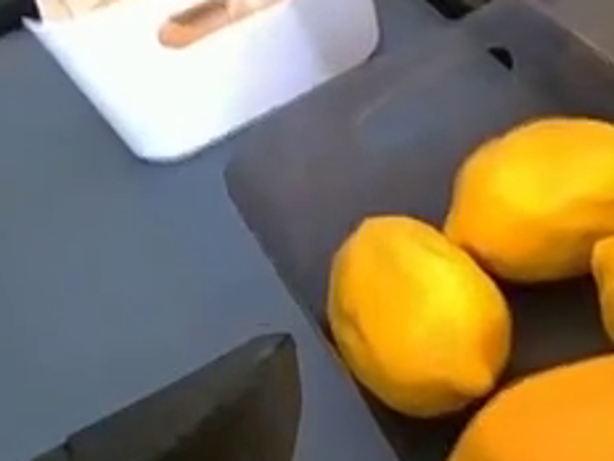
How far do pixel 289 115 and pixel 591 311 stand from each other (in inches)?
7.32

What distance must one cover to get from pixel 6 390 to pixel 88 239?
7.5 centimetres

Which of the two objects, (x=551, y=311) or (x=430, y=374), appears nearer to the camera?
(x=430, y=374)

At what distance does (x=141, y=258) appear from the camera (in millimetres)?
370

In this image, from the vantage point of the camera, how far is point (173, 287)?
0.35m

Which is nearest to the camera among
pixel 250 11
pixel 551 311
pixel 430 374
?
pixel 430 374

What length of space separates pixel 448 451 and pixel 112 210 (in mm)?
208

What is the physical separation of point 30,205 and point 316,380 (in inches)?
7.42

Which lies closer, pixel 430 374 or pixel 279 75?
pixel 430 374

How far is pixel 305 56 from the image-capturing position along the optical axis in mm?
392

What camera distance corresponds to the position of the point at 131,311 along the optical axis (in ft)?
1.15

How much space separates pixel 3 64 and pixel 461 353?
38.0 centimetres

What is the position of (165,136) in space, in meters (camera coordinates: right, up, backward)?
(-0.059, 0.041, -0.394)

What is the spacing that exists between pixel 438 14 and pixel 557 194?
0.19 m

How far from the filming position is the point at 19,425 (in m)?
0.33

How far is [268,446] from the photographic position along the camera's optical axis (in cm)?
9.8

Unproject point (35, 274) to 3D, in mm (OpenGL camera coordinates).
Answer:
(-109, -18, -385)

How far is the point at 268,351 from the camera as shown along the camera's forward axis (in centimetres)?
10.1

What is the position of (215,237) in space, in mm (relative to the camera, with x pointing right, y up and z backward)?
(-35, -3, -363)

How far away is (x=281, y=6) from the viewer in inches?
14.52

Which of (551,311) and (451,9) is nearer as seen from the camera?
(551,311)

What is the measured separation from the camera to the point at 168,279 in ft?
1.17

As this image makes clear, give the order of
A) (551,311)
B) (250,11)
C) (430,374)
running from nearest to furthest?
1. (430,374)
2. (551,311)
3. (250,11)
